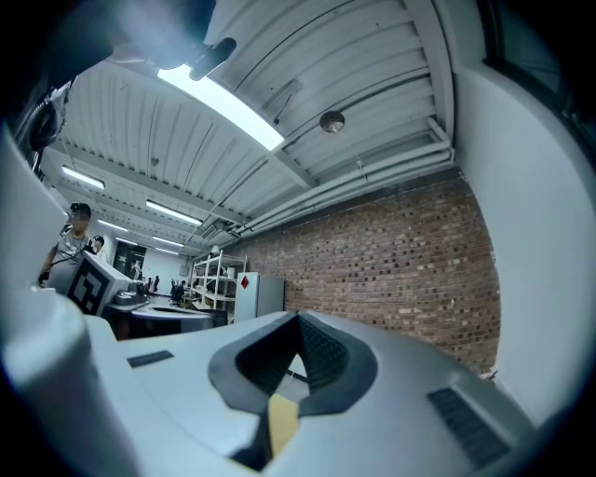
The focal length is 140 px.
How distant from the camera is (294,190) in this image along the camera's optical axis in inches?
87.89

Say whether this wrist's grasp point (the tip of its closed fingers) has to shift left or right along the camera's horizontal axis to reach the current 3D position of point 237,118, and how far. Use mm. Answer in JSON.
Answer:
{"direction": "left", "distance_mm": 480}

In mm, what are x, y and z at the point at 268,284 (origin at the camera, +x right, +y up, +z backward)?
(-429, -604, -1831)

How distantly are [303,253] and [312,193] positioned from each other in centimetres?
89.3

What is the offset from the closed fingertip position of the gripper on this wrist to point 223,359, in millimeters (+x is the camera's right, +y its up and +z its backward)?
(-33, -10, 51)

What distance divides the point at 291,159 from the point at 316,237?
110.7 cm

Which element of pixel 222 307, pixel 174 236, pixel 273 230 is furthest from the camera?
pixel 174 236

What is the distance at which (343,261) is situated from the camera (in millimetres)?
1665

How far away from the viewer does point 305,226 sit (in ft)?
7.266

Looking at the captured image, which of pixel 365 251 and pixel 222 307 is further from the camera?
pixel 222 307

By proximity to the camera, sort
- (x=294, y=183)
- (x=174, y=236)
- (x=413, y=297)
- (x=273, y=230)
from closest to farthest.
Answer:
(x=413, y=297) < (x=294, y=183) < (x=273, y=230) < (x=174, y=236)

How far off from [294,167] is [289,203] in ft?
1.702

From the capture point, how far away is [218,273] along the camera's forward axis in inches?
94.81

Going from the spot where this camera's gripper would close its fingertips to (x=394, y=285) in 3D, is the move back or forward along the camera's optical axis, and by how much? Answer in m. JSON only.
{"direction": "forward", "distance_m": 1.121}

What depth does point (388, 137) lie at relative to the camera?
1.219 metres

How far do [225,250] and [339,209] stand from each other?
12.279 feet

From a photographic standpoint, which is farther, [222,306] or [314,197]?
[222,306]

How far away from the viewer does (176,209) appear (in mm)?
2547

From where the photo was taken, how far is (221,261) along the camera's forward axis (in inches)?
99.00

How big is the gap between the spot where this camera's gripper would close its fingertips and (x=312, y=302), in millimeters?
1848

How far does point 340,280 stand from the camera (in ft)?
5.307

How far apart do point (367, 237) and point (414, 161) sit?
0.977 metres

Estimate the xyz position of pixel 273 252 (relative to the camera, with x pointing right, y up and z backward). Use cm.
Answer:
(-49.7, -23.5, -255.0)

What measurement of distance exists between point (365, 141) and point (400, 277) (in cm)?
153.2

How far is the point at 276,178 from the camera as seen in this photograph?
1974 mm

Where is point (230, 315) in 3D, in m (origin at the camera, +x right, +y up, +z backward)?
(-1.660, -1.789, -2.904)

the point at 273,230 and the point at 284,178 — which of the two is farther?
the point at 273,230
